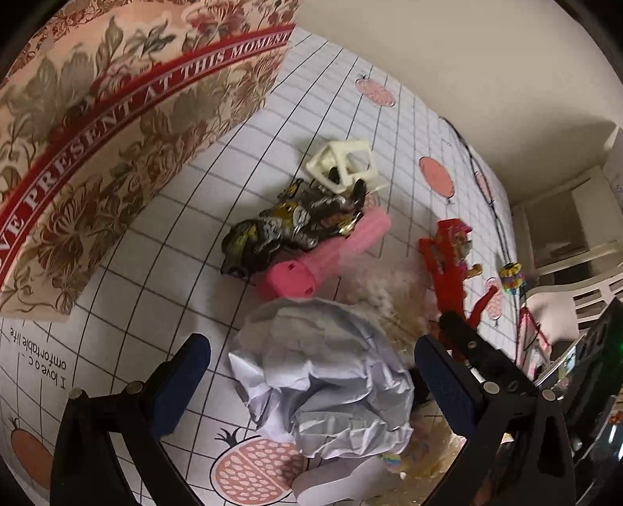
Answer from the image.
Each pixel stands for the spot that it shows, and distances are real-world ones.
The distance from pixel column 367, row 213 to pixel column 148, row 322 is 0.149 m.
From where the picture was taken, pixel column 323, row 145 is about 0.187 m away.
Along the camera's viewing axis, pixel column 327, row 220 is 0.136 m out.
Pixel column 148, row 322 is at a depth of 0.104 m.
